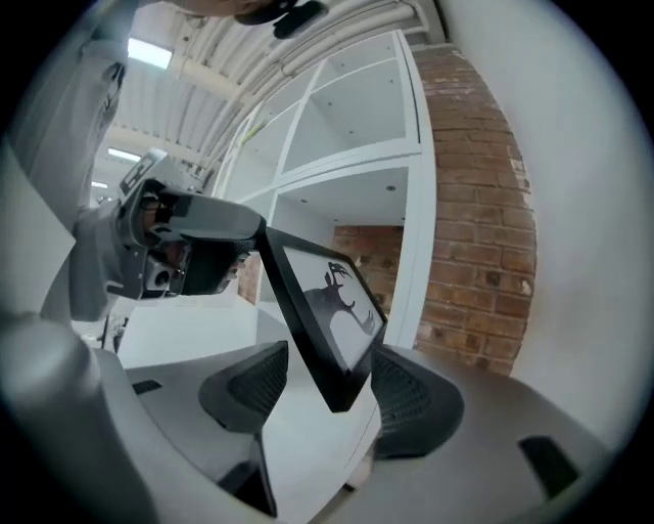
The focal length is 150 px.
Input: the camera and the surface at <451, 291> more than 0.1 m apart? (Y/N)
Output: Y
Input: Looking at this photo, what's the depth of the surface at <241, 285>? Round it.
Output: about 101 cm
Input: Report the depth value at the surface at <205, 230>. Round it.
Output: about 10 cm
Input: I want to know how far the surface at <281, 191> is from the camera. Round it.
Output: about 29 cm
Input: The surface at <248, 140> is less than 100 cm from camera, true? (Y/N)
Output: Y
